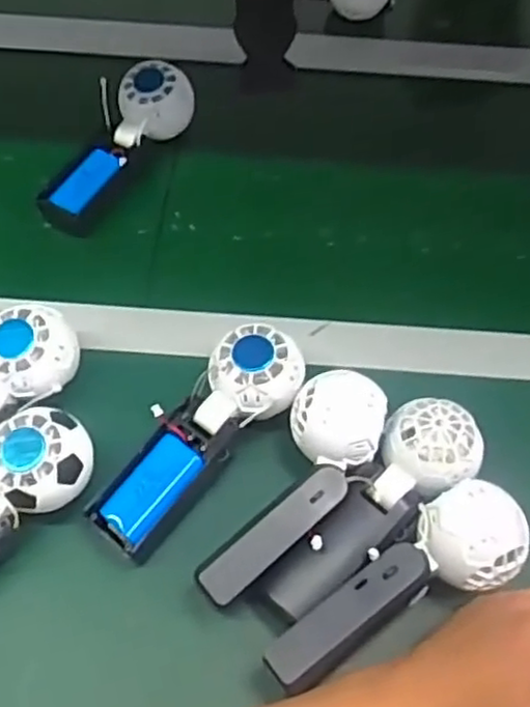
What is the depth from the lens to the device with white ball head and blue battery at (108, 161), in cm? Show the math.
Edges: (178, 67), (40, 213)
Actual size across the line of sight ≈ 17.2 cm
Size in pixels = √((178 − 40)² + (213 − 67)²) = 201 px
Focal length ≈ 720 px
Distance from the camera = focal length × actual size ÷ size in pixels = 720 × 17.2 ÷ 201 = 61.6 cm
